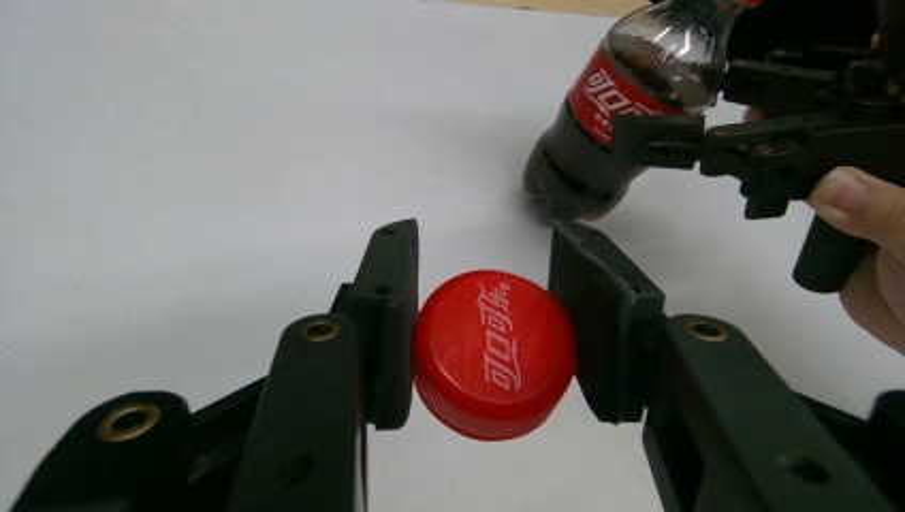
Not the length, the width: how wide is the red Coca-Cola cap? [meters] 0.031
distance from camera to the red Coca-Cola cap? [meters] 0.086
